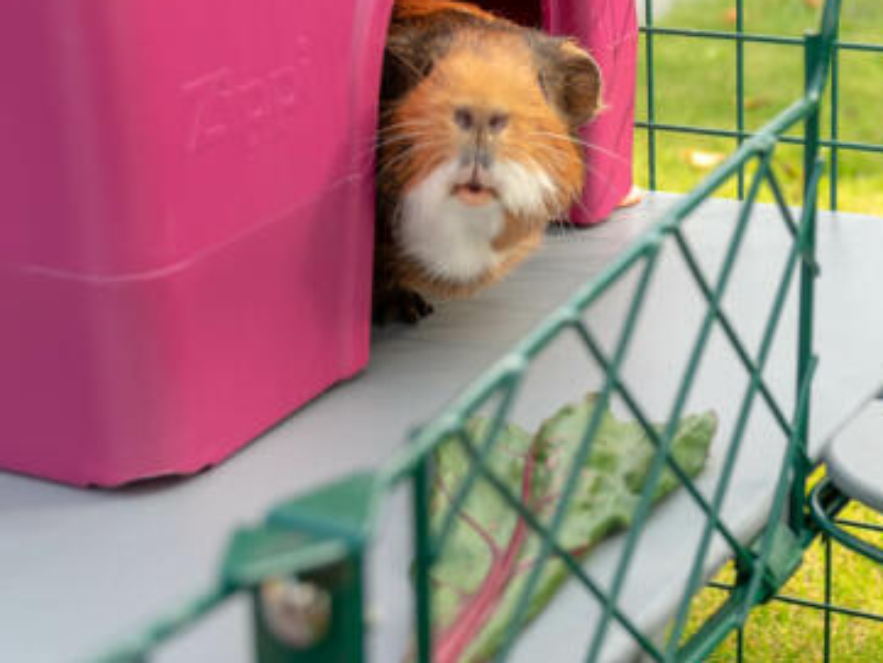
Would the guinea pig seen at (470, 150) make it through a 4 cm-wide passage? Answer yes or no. No.
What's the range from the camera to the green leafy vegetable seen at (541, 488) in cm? The depth is 99 cm.
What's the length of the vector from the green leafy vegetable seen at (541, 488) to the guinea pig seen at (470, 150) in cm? 16 cm or so.
